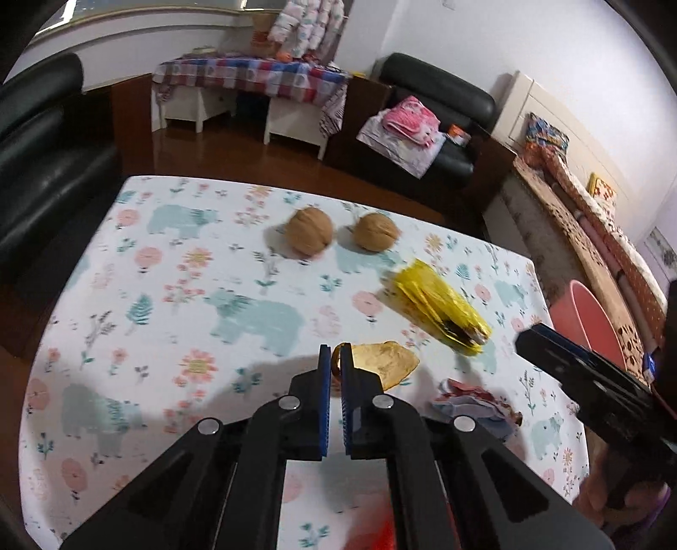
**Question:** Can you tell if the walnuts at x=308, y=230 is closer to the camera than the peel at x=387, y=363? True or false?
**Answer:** false

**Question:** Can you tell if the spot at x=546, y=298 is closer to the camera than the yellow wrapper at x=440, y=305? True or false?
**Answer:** false

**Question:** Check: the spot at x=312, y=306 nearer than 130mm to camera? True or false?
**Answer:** false

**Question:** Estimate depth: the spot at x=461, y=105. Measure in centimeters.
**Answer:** approximately 123.2cm

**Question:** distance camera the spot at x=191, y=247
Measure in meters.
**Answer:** approximately 0.179m

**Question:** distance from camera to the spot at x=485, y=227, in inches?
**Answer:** approximately 48.5in

